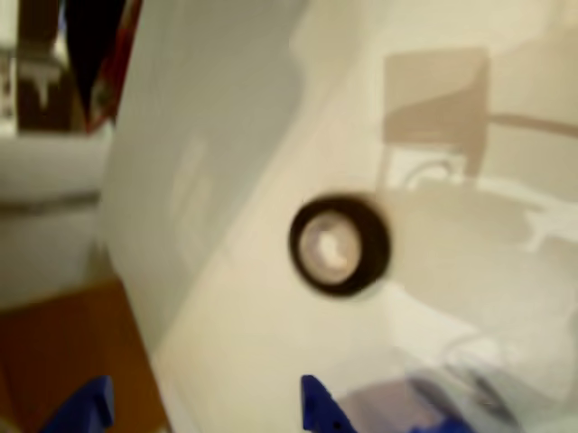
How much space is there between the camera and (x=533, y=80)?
15.0 cm

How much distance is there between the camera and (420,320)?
0.216m

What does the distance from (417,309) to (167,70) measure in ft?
1.176

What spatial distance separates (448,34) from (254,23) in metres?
0.160

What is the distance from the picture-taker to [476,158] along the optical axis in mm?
174

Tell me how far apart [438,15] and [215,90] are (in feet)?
0.693

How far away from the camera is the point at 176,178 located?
1.313ft

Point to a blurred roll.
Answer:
(339, 246)

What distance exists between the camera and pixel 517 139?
0.160 m

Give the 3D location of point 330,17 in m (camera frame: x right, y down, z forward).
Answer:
(0.030, -0.139, 0.215)

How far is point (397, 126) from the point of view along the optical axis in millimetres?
200

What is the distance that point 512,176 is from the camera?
0.538 ft

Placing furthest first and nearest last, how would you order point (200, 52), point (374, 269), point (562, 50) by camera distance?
point (200, 52) > point (374, 269) > point (562, 50)

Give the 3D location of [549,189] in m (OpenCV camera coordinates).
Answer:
(0.130, -0.015, 0.155)

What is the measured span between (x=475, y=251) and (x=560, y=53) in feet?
0.346

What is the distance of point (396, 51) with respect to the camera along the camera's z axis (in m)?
0.191

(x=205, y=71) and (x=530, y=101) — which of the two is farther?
(x=205, y=71)

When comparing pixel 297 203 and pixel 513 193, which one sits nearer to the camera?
pixel 513 193
